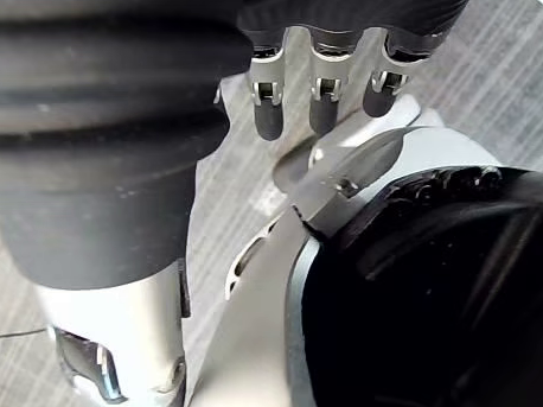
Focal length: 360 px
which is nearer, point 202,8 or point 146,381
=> point 202,8
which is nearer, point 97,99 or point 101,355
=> point 97,99
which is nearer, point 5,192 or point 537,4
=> point 5,192
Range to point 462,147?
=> roughly 16.9cm
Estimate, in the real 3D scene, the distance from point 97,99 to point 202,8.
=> roughly 1.9cm
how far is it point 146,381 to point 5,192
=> roughly 5.6cm
